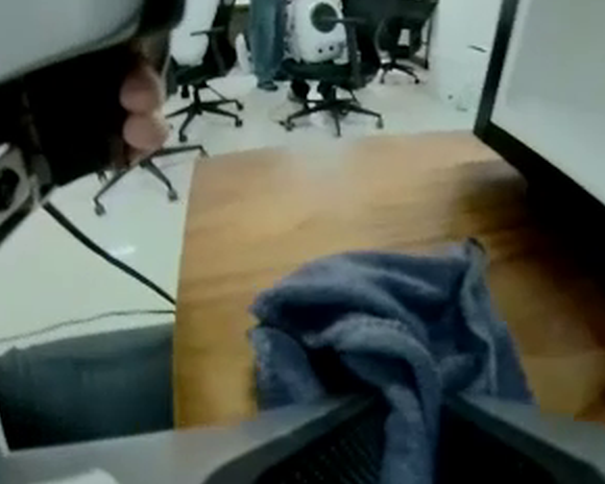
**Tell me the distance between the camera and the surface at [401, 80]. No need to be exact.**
3.1 metres.

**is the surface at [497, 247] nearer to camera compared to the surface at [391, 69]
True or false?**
True.

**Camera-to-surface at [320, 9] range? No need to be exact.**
1.6 metres.

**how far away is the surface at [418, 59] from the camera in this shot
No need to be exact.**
3.0 metres.

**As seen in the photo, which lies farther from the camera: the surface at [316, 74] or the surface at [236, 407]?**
The surface at [316, 74].

